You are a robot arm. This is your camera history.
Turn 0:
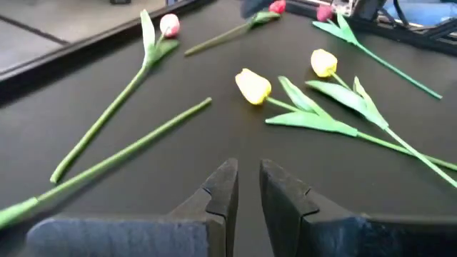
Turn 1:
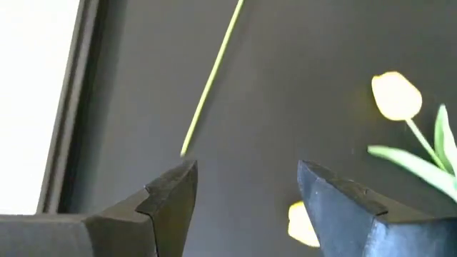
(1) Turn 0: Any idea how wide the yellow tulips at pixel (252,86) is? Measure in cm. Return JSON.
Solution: {"value_cm": 3}
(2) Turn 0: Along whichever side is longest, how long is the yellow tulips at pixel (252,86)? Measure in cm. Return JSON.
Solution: {"value_cm": 5}
